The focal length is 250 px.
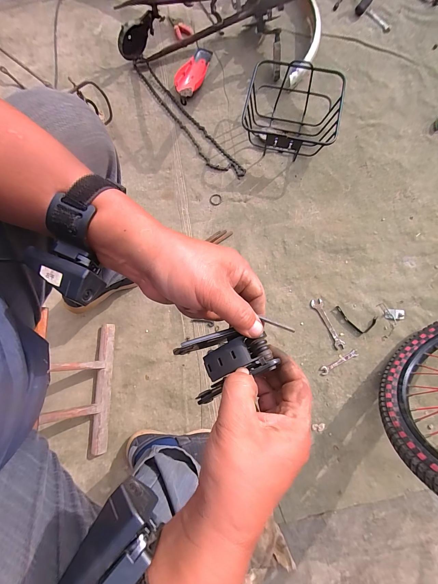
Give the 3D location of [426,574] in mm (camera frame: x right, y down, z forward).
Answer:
(497, 676, 607)

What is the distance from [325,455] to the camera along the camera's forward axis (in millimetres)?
652

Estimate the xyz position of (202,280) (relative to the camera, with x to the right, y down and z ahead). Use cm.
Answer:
(-1.3, -0.9, 20.4)

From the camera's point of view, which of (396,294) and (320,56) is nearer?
(396,294)

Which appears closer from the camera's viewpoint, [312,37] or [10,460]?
[10,460]

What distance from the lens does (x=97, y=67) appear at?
0.887 meters

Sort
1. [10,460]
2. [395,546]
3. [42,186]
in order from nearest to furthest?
[42,186] < [10,460] < [395,546]

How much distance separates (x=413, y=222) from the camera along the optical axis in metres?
0.741

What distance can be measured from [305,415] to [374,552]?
29.57 inches

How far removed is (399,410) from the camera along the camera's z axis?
0.556 m

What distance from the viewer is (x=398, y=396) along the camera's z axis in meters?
0.583

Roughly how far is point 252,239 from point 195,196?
22.2cm

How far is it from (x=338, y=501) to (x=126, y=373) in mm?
629

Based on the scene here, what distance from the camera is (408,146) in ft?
2.564

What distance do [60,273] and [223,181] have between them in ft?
2.178

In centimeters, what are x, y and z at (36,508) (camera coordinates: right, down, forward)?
(-19.4, 22.9, 26.9)

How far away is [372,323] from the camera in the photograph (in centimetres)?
70.3

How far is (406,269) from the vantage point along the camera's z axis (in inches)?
28.56

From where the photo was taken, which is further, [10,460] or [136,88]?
[136,88]

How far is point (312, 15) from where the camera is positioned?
802 millimetres

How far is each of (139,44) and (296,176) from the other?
66.3 centimetres

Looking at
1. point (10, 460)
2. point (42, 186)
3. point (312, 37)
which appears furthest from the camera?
point (312, 37)

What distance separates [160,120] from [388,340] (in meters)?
0.964
